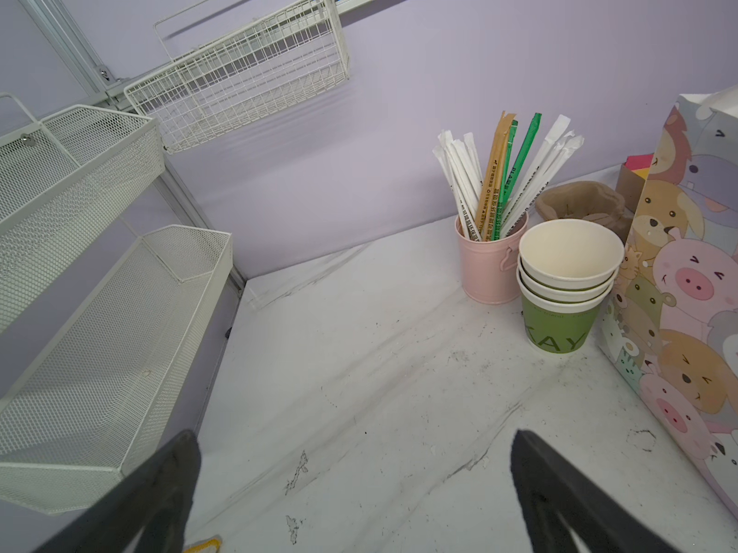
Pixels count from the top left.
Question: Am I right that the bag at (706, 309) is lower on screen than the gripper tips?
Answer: nope

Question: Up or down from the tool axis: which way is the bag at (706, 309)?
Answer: down

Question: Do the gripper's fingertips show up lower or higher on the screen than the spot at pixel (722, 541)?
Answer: higher

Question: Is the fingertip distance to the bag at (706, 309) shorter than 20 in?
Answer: yep

